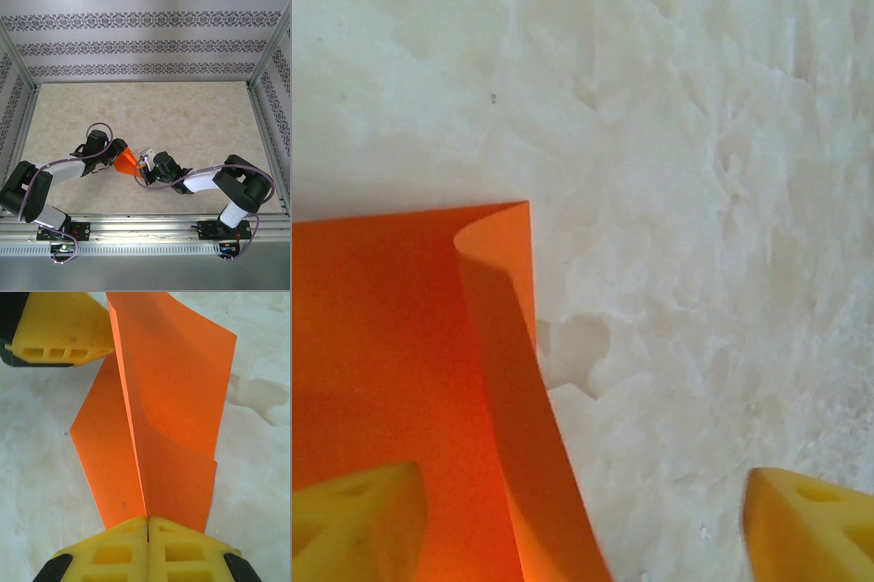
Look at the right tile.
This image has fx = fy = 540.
**Which is farther away in this picture, the point at [789, 152] or the paper sheet located at [319, 376]? Return JSON.**
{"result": "point at [789, 152]"}

**Which is farther away in this picture, the point at [307, 359] or the point at [787, 567]? Return JSON.**
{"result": "point at [307, 359]"}

**Which is farther away in this picture, the point at [729, 233] or the point at [603, 308]? Return JSON.**
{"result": "point at [729, 233]"}

**Which is farther away in this picture, the point at [836, 26] or the point at [485, 23]? Return JSON.**
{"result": "point at [836, 26]"}

